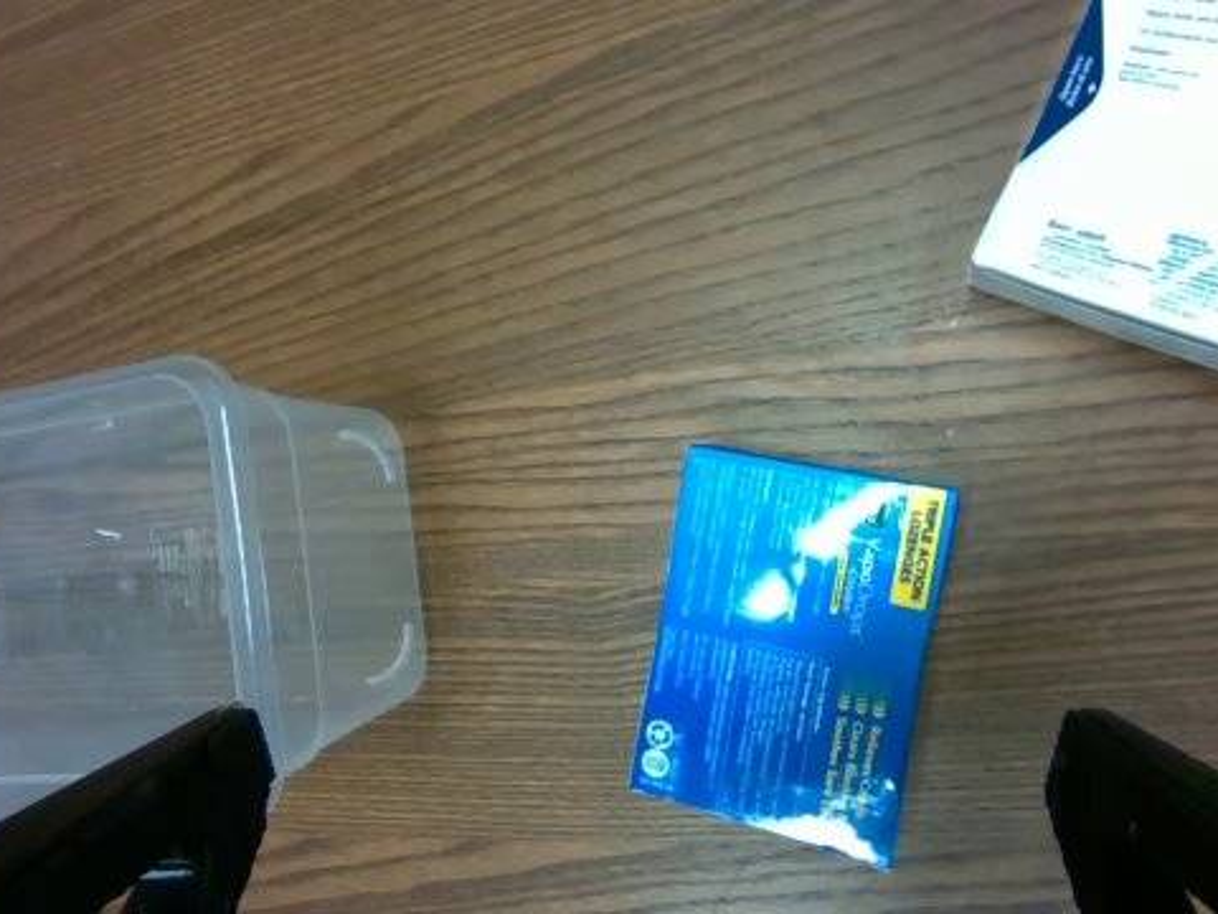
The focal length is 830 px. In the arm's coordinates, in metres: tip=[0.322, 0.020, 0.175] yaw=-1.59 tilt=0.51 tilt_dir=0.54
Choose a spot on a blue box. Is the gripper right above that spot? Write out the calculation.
Blue box: pixel (810, 544)
Where the gripper would land: (798, 573)
Error right in the image: about 0.004 m
Error up in the image: about 0.009 m
Image right, in the arm's axes = (cos(yaw), sin(yaw)) = (cos(-1.59), sin(-1.59)) = (-0.019, -1.000)
Image up, in the arm's axes = (-sin(yaw), cos(yaw)) = (1.000, -0.019)
Move = error right * image right + error up * image up = 0.004 * (-0.019, -1.000) + 0.009 * (1.000, -0.019) = (0.009, -0.004) m
New position = tip + move = (0.322, 0.020) + (0.009, -0.004) = (0.331, 0.016) m
Length of the move = sqrt(0.009^2 + (-0.004)^2) = 0.010 m
Lined up (within 0.02 m)? 0.010 < 0.02, so yes
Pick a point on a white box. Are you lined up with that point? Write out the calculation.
White box: pixel (1176, 214)
Where the gripper would land: (798, 573)
Error right in the image: about 0.095 m
Error up in the image: about 0.097 m
Image right, in the arm's axes = (cos(yaw), sin(yaw)) = (cos(-1.59), sin(-1.59)) = (-0.019, -1.000)
Image up, in the arm's axes = (-sin(yaw), cos(yaw)) = (1.000, -0.019)
Move = error right * image right + error up * image up = 0.095 * (-0.019, -1.000) + 0.097 * (1.000, -0.019) = (0.095, -0.097) m
New position = tip + move = (0.322, 0.020) + (0.095, -0.097) = (0.417, -0.077) m
Length of the move = sqrt(0.095^2 + (-0.097)^2) = 0.136 m
Lined up (within 0.02 m)? 0.136 >= 0.02, so no
